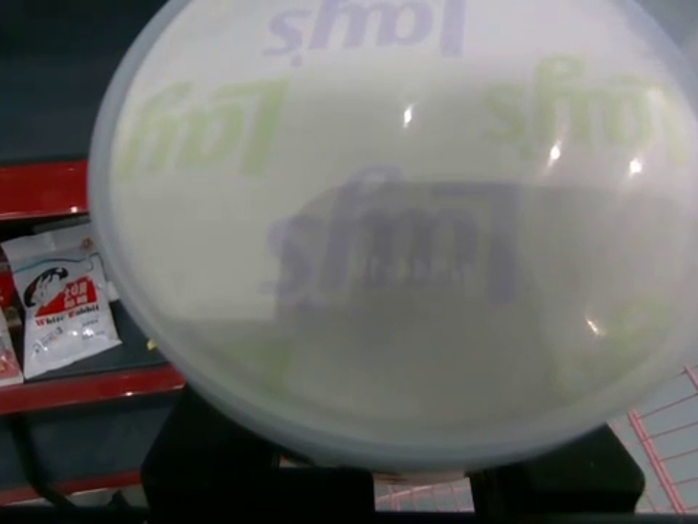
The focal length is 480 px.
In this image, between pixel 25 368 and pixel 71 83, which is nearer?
pixel 71 83

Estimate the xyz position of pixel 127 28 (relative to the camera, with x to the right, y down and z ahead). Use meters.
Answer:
(-0.218, -0.230, 0.459)

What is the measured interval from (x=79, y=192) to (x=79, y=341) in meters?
0.416

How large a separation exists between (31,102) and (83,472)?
34.19 inches

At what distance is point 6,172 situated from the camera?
341 mm

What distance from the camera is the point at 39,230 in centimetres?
74.9

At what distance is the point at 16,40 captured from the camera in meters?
0.438

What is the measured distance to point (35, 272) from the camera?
0.704 meters

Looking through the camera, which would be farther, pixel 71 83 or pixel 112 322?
pixel 112 322

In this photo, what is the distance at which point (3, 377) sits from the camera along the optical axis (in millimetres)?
662

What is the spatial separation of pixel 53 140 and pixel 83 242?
0.434 m

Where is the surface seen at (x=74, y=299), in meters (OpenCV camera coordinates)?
(-0.411, 0.056, 0.696)

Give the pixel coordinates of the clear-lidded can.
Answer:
(413,232)

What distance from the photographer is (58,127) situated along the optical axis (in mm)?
365

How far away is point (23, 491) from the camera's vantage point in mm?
943

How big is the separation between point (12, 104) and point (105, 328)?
1.316 ft

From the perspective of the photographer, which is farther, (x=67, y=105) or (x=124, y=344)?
(x=124, y=344)

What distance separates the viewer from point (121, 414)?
103.0 centimetres
